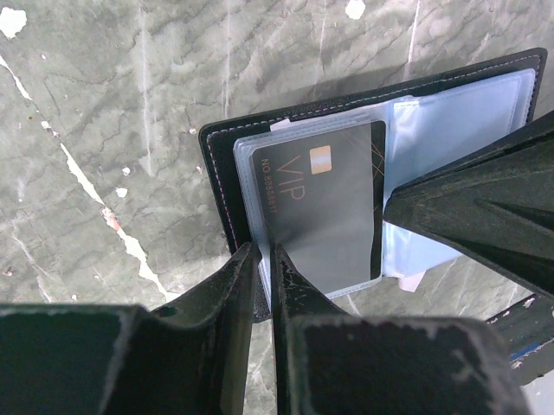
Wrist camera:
> Where would the wallet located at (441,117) be in the camera's coordinate system (x forward, y right, z up)? Give x, y, z in inches.
(5.7, 2.8, 1.6)
> pos of the dark VIP credit card relative to cam, x forward, y right, z up, in inches
(5.5, 0.7, 0.5)
